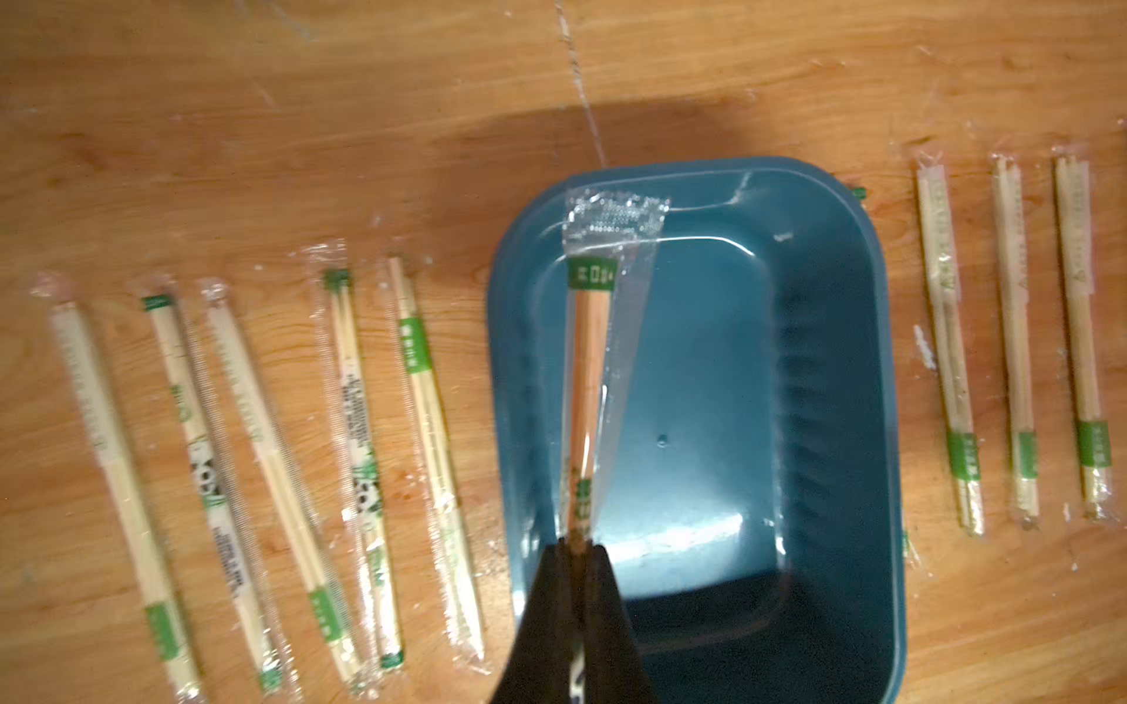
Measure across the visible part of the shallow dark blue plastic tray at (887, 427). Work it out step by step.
True span ~ 17.0 cm
Opposite edges: (497, 450), (897, 426)
Span in the image = sqrt((897 - 497)**2 + (450 - 426)**2) = 401 px
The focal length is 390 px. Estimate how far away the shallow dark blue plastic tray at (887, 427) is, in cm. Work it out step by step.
Distance from the camera = focal length * true span / span in the image = 390 * 17.0 / 401 = 16.5 cm
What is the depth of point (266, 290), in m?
0.206
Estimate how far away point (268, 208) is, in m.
0.204
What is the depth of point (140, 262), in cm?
20.1
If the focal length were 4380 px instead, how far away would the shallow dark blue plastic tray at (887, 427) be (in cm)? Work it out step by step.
Distance from the camera = focal length * true span / span in the image = 4380 * 17.0 / 401 = 185.7 cm
